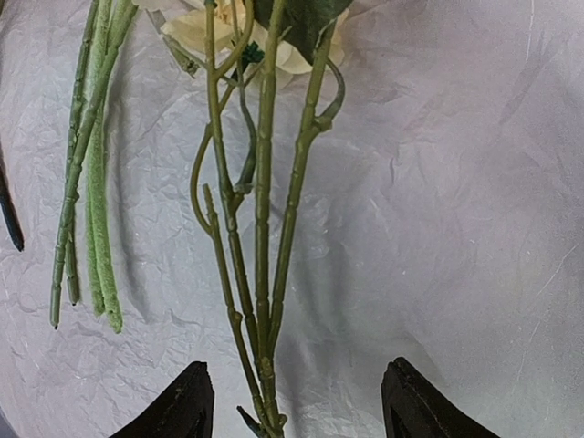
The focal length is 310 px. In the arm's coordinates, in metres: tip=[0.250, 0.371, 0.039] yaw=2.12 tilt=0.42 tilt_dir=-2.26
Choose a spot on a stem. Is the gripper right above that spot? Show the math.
Stem: at (119, 40)
Where the gripper would land: (304, 352)
Offset right in the picture ≈ -0.088 m
Offset up in the picture ≈ 0.140 m
Picture right, in the arm's axes = (cos(yaw), sin(yaw)) = (cos(2.12), sin(2.12)) = (-0.522, 0.853)
Picture up, in the arm's axes = (-sin(yaw), cos(yaw)) = (-0.853, -0.522)
Move = offset right · picture right + offset up · picture up = -0.088 · (-0.522, 0.853) + 0.140 · (-0.853, -0.522) = (-0.073, -0.148) m
Target = tip + move = (0.250, 0.371) + (-0.073, -0.148) = (0.177, 0.223) m
Distance to move = √((-0.073)² + (-0.148)²) = 0.165 m
Lined up (within 0.02 m)? 0.165 ≥ 0.02, so no
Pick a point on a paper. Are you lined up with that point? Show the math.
Paper: at (439, 250)
Where the gripper would land: (304, 352)
Offset right in the picture ≈ 0.049 m
Offset up in the picture ≈ 0.038 m
Picture right, in the arm's axes = (cos(yaw), sin(yaw)) = (cos(2.12), sin(2.12)) = (-0.522, 0.853)
Picture up, in the arm's axes = (-sin(yaw), cos(yaw)) = (-0.853, -0.522)
Move = offset right · picture right + offset up · picture up = 0.049 · (-0.522, 0.853) + 0.038 · (-0.853, -0.522) = (-0.058, 0.022) m
Target = tip + move = (0.250, 0.371) + (-0.058, 0.022) = (0.192, 0.393) m
Distance to move = √((-0.058)² + 0.022²) = 0.062 m
Lined up (within 0.02 m)? 0.062 ≥ 0.02, so no
